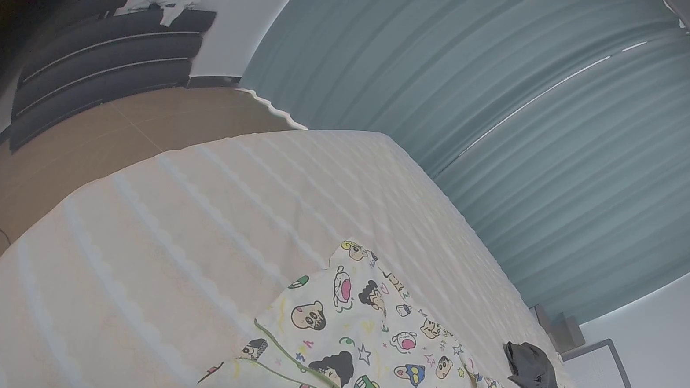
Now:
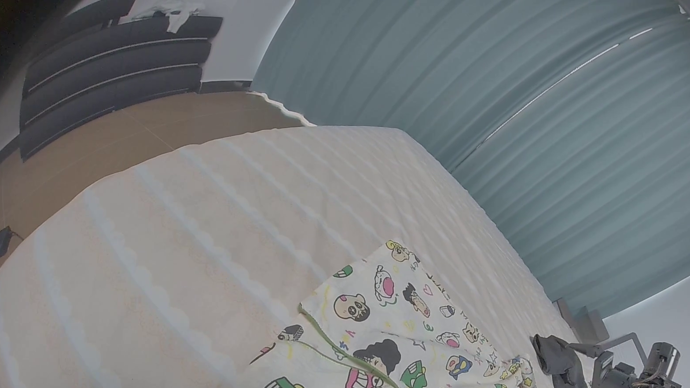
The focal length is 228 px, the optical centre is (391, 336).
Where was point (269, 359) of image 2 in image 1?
[216, 378]
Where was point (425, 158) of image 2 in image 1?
[407, 163]
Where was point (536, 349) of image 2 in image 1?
[508, 356]
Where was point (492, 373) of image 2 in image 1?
out of view
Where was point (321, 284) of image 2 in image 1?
[278, 296]
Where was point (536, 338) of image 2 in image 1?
[508, 346]
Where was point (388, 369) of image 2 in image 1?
[342, 382]
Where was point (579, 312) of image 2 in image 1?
[556, 318]
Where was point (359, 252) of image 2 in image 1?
[320, 263]
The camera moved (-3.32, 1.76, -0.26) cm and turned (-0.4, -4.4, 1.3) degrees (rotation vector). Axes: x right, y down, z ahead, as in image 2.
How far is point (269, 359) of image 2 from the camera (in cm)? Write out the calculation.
In image 1: (216, 378)
Lens distortion: too large to triangulate
Depth ≈ 18.4 cm
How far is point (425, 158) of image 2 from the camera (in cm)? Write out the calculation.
In image 1: (407, 163)
Lens distortion: too large to triangulate
Depth ≈ 85.0 cm
